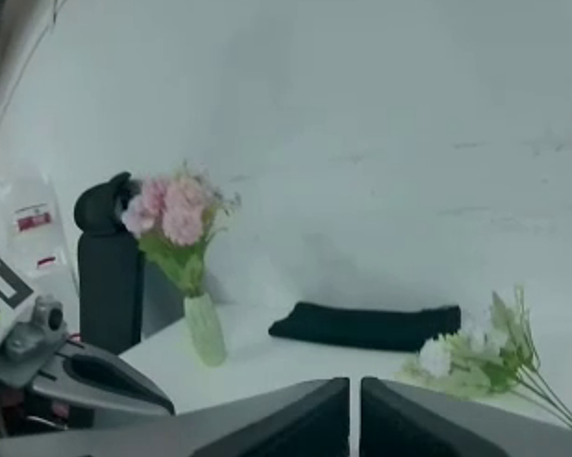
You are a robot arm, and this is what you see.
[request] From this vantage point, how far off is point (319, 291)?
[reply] 0.578 m
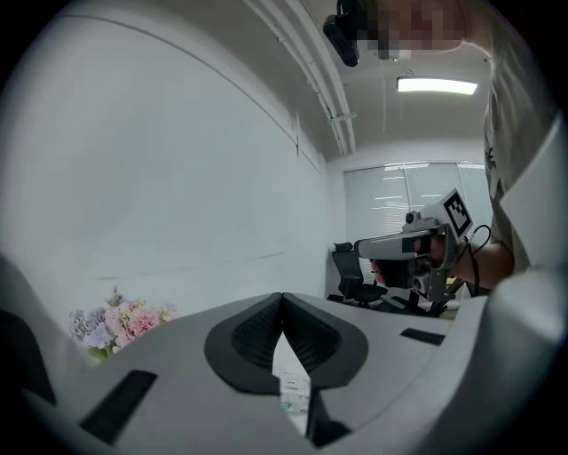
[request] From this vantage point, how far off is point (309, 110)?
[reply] 1.624 m
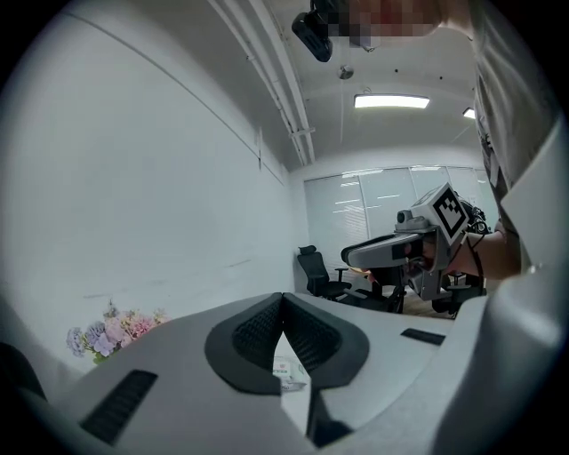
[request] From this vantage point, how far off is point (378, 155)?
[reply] 2.169 m
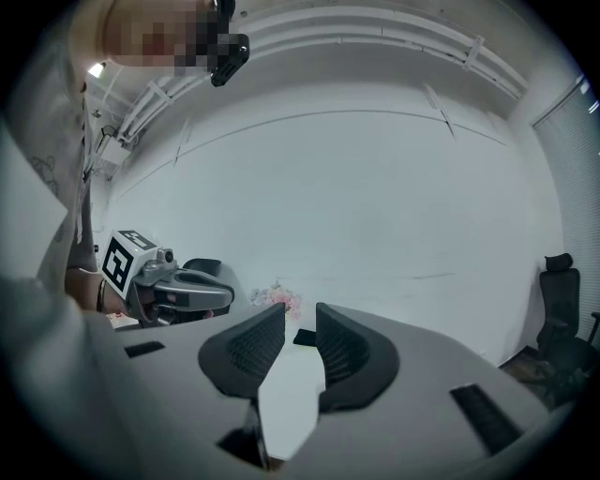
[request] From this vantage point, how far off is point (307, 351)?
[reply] 0.527 m
